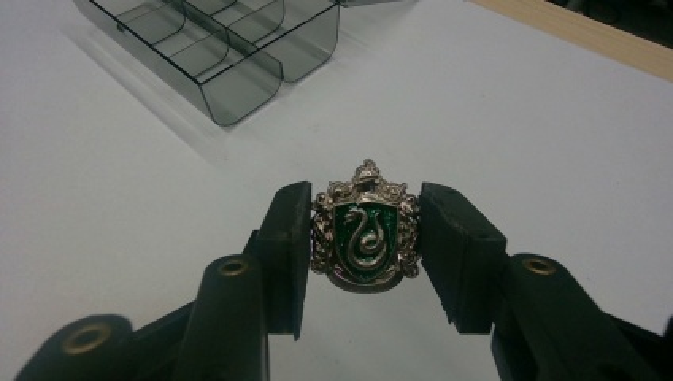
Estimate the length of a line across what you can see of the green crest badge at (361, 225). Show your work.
Actual size ≈ 2.7 cm
Edges: (313, 225), (416, 225)
Size in pixels = 416 − 313 = 103 px
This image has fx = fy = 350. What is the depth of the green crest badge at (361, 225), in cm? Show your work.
Distance = focal length × actual size ÷ size in pixels = 350 × 2.7 ÷ 103 = 9.2 cm
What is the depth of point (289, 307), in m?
0.075
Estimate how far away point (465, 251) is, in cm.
7.3
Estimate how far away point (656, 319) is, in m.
0.174
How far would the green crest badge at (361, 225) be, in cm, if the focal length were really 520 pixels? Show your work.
Distance = focal length × actual size ÷ size in pixels = 520 × 2.7 ÷ 103 = 13.6 cm
